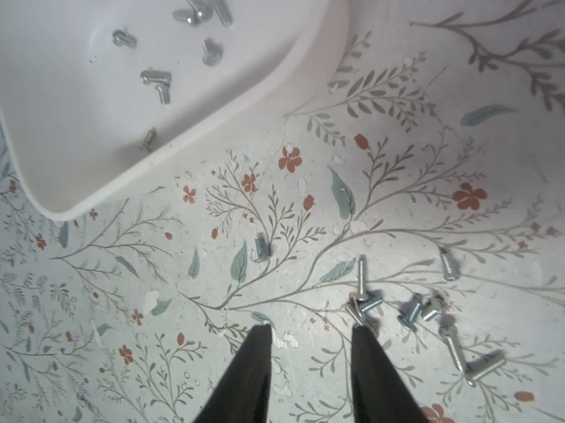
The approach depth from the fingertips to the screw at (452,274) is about 0.048 metres.
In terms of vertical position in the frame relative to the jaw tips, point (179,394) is further down.
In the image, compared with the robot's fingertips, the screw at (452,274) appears higher.
